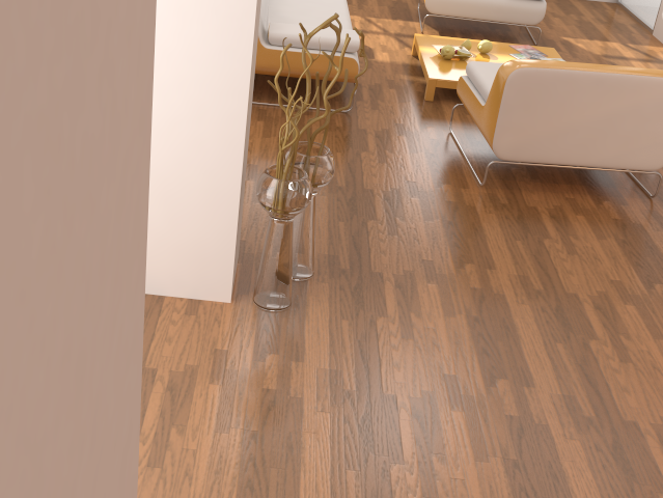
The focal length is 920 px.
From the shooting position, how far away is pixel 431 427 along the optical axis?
300cm

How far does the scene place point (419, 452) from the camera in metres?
2.89

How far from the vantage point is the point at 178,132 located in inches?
124

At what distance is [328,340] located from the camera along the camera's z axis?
3.34 metres

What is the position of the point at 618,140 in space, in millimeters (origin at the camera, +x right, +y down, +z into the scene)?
(1402, -534, 4597)

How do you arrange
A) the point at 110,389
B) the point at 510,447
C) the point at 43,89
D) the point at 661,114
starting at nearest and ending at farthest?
the point at 43,89
the point at 110,389
the point at 510,447
the point at 661,114

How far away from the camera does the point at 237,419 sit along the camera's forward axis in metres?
2.90

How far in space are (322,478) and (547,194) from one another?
2466mm

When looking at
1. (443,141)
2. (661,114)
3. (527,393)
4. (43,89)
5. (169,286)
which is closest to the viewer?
(43,89)

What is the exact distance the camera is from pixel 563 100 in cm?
446

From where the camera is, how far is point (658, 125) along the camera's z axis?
4575mm

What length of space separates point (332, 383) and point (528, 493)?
0.71m

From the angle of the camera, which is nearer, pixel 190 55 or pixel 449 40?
pixel 190 55

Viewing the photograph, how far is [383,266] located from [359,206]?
0.54 metres

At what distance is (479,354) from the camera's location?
11.1 feet

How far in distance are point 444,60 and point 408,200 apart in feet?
6.30

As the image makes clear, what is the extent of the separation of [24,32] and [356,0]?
7.73 meters

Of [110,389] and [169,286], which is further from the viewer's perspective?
[169,286]

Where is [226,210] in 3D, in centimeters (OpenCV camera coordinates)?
(-38, -14, 329)

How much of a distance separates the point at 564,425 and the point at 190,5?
1.83m

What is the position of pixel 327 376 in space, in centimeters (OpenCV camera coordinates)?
(-2, 43, 316)

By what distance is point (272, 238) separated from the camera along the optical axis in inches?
132

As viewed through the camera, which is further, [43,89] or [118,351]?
[118,351]
